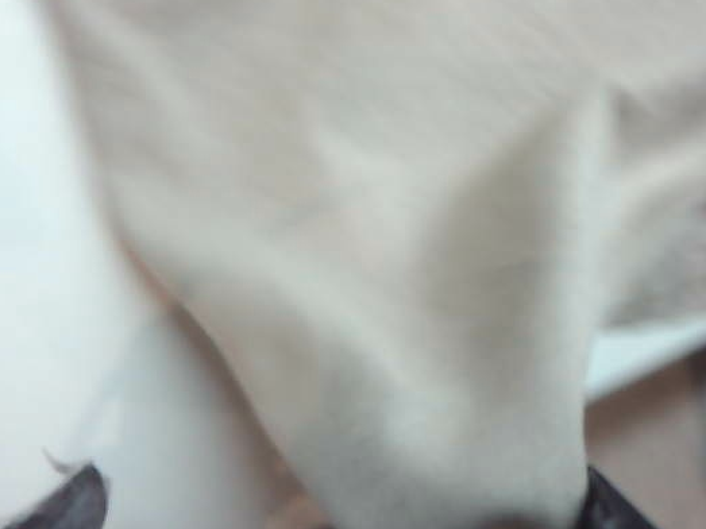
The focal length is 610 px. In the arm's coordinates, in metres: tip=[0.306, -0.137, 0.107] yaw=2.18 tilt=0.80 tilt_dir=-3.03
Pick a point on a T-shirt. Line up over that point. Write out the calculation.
T-shirt: at (397, 227)
Going straight down, the gripper lands at: (228, 428)
Gap right in the picture ≈ 0.047 m
Gap up in the picture ≈ 0.059 m
Picture right, in the arm's axes = (cos(yaw), sin(yaw)) = (cos(2.18), sin(2.18)) = (-0.572, 0.820)
Picture up, in the arm's axes = (-sin(yaw), cos(yaw)) = (-0.820, -0.572)
Move = gap right · picture right + gap up · picture up = 0.047 · (-0.572, 0.820) + 0.059 · (-0.820, -0.572) = (-0.075, 0.005) m
Goal = tip + move = (0.306, -0.137) + (-0.075, 0.005) = (0.231, -0.132) m
Distance to move = √((-0.075)² + 0.005²) = 0.075 m
Lined up before moving (within 0.02 m)? 0.075 ≥ 0.02, so no
